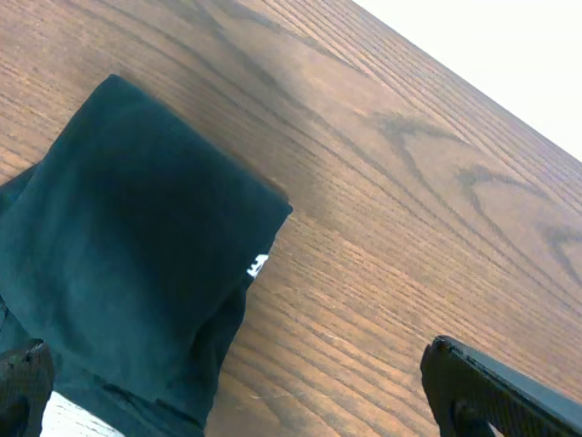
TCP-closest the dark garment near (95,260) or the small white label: The dark garment.
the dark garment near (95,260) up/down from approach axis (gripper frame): Down: 45 mm.
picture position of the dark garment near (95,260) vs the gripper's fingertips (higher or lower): Higher.
